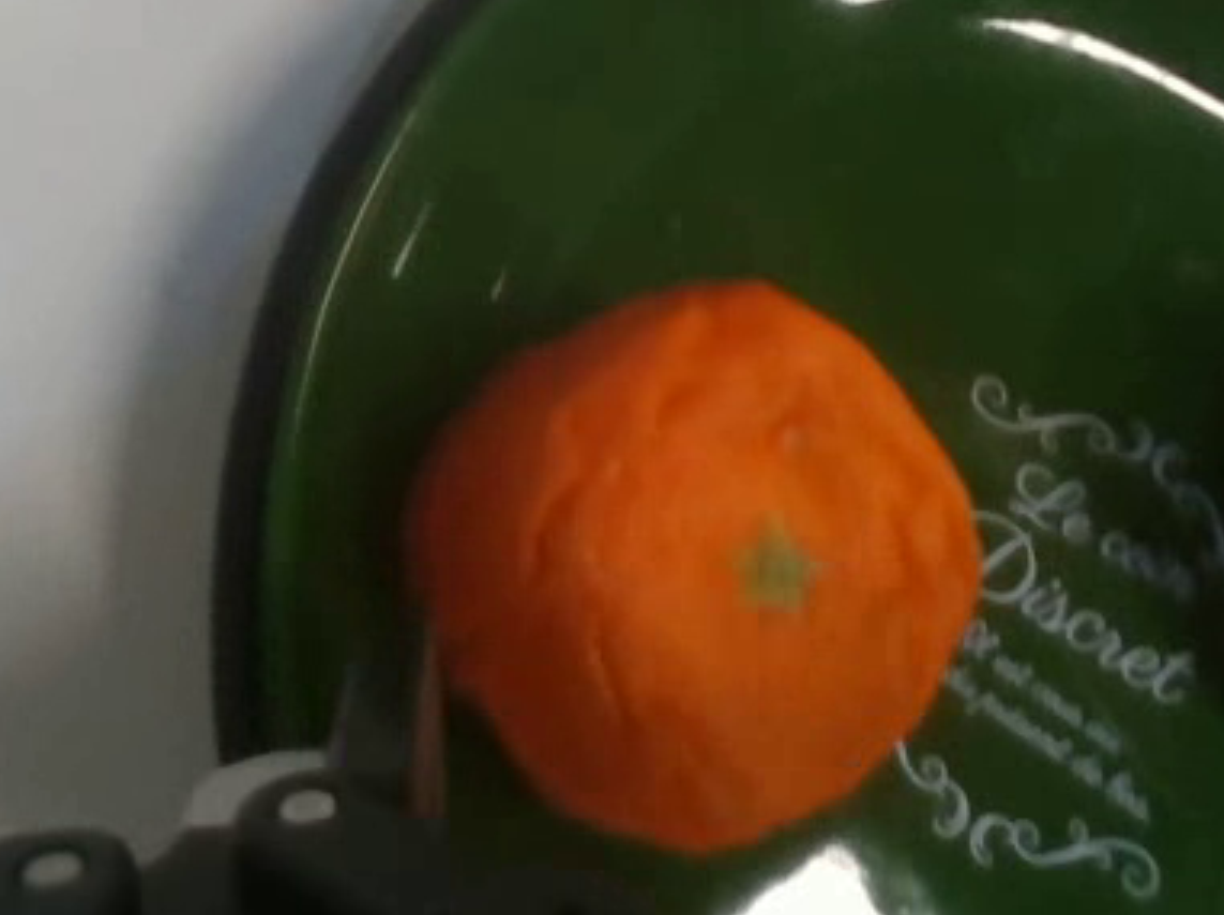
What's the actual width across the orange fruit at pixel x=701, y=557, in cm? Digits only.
6.1
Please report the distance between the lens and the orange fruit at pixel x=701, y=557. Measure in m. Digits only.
0.205
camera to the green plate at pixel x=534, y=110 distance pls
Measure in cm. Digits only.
24.8
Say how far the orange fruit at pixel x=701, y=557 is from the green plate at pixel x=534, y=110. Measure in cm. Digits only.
6.9
